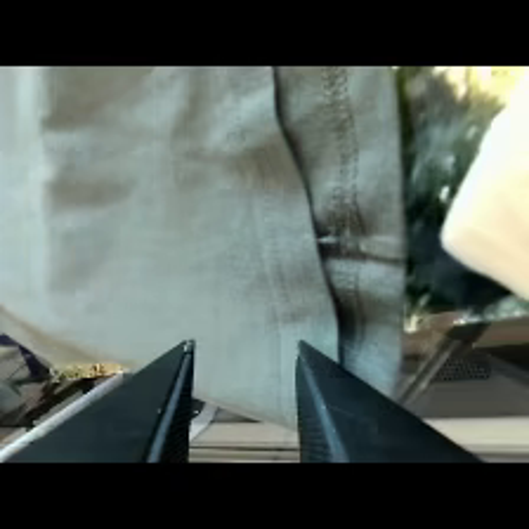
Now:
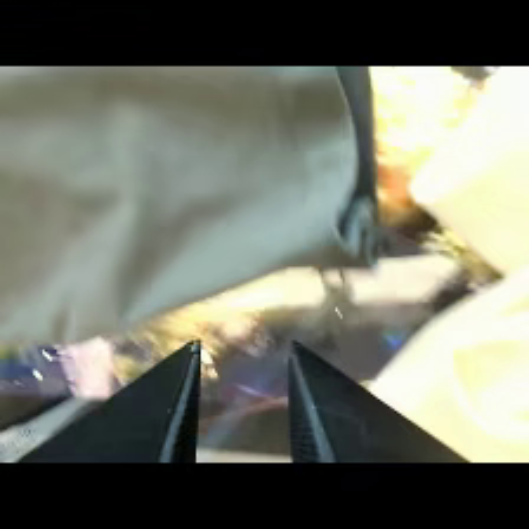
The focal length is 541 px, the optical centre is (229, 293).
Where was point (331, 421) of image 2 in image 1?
on the gripper
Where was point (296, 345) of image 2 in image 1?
on the gripper
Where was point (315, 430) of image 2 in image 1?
on the gripper
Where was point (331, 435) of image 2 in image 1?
on the gripper
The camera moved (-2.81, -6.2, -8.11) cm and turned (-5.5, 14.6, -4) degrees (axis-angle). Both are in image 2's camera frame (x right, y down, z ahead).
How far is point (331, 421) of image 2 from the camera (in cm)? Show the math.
In image 1: it moves with the camera, so can't triangulate
Estimated depth: about 11.6 cm
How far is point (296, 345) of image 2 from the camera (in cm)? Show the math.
In image 1: it moves with the camera, so can't triangulate
Estimated depth: about 16.1 cm
